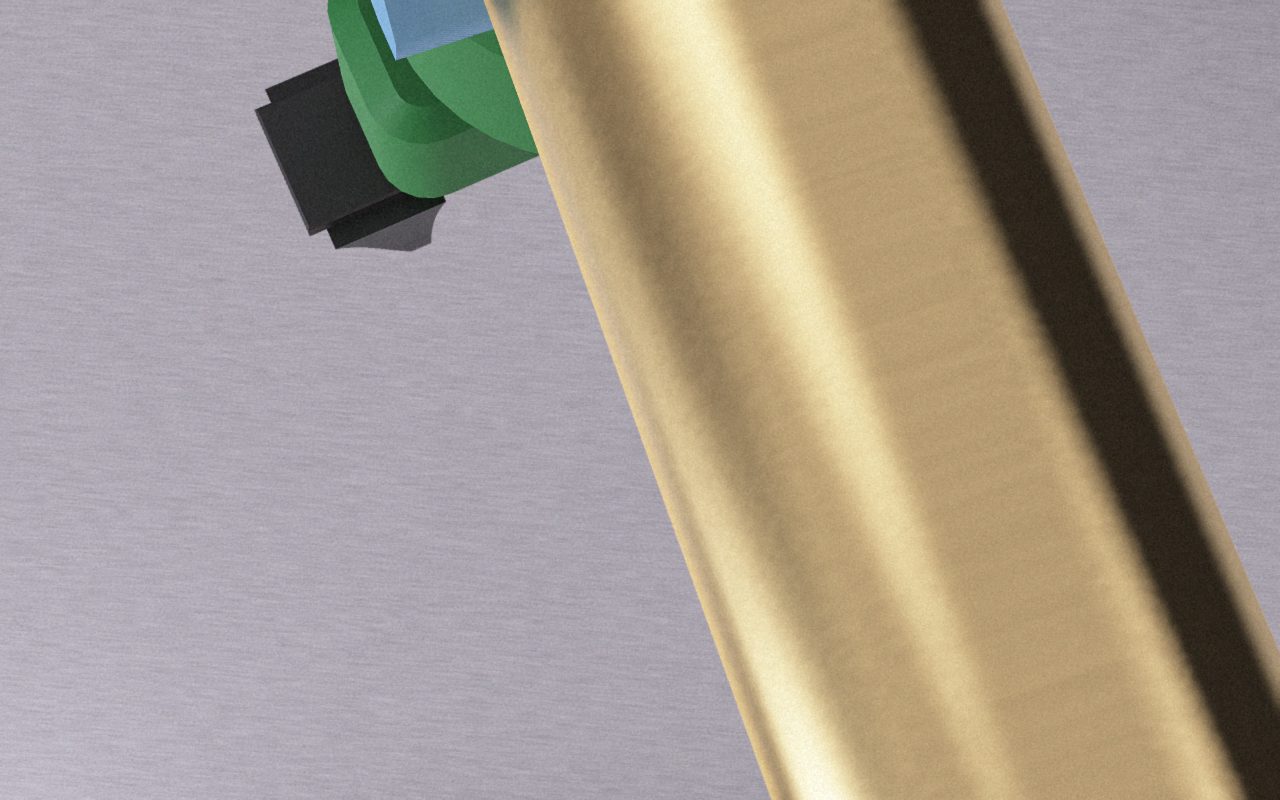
Point column 784, row 406 is less than 0.17 m from camera, true?
=> No.
Estimate the distance that separates point column 502, row 779 and point column 597, row 333. [m] Answer in a sentence.
=> Measured in 3D, the distance from point column 502, row 779 to point column 597, row 333 is 0.26 m.
What's the depth to point column 597, row 333? [m] Answer in a sentence.
=> From where the picture was taken, point column 597, row 333 is about 1.93 m away.
Can you tell me whether point column 833, row 794 or point column 106, row 771 is closer to the camera? Answer in a sentence.
=> When point column 833, row 794 and point column 106, row 771 are compared by distance to the camera, the closer is point column 833, row 794.
